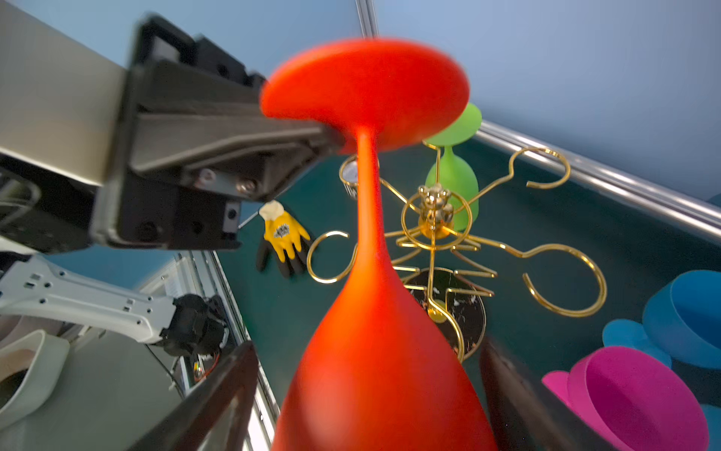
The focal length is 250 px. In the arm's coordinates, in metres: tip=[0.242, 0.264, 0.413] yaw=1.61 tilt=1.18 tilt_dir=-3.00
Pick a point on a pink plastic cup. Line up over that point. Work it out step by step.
Pink plastic cup: pixel (619, 389)
Where the gripper would land: (359, 351)
Error right in the image: about 0.221 m
Error up in the image: about 0.009 m (measured parallel to the ground, though from here the point appears below the landing spot)
Image right, in the arm's axes = (cos(yaw), sin(yaw)) = (cos(1.61), sin(1.61)) = (-0.039, 0.999)
Image up, in the arm's axes = (-sin(yaw), cos(yaw)) = (-0.999, -0.039)
Move = error right * image right + error up * image up = 0.221 * (-0.039, 0.999) + 0.009 * (-0.999, -0.039) = (-0.018, 0.220) m
Goal = tip + move = (0.242, 0.264) + (-0.018, 0.220) = (0.224, 0.484) m
Length of the move = sqrt((-0.018)^2 + 0.220^2) = 0.221 m
Already lined up (within 0.02 m)? 0.221 >= 0.02, so no
